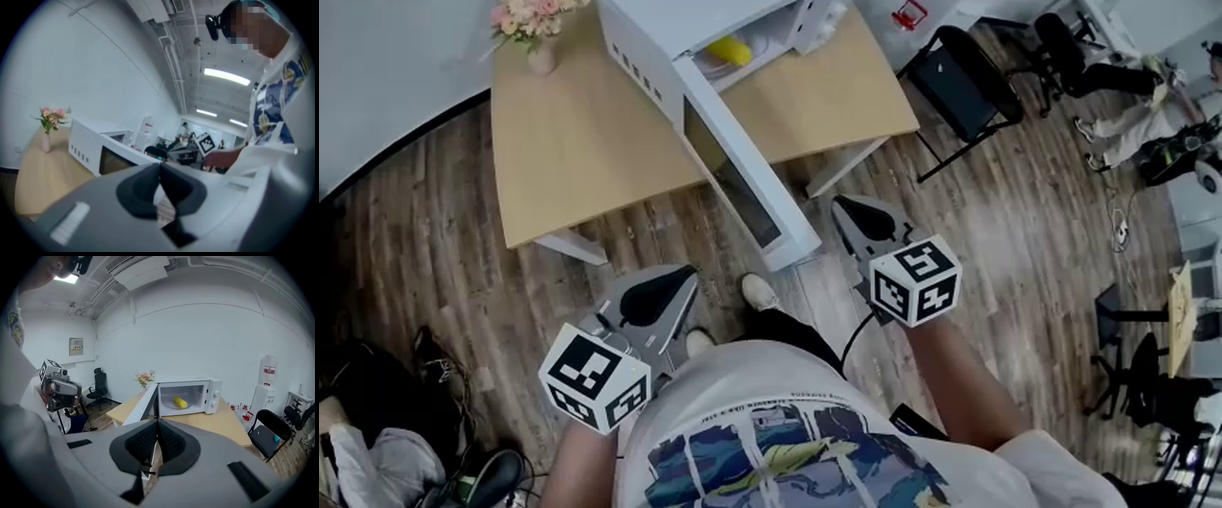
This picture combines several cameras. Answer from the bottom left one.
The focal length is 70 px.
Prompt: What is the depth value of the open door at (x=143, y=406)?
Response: About 19.2 cm

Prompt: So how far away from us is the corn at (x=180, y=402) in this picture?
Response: About 49.0 cm

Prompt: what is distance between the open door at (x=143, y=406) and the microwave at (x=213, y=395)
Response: About 45.1 cm

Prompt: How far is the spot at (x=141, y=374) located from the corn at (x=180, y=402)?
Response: About 42.1 cm

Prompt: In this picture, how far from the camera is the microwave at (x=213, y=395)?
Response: About 41.2 cm

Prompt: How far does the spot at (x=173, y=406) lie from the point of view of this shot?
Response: About 52.2 cm

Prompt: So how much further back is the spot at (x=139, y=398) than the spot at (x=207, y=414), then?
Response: About 35.7 cm

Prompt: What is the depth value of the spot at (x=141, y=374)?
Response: About 69.1 cm

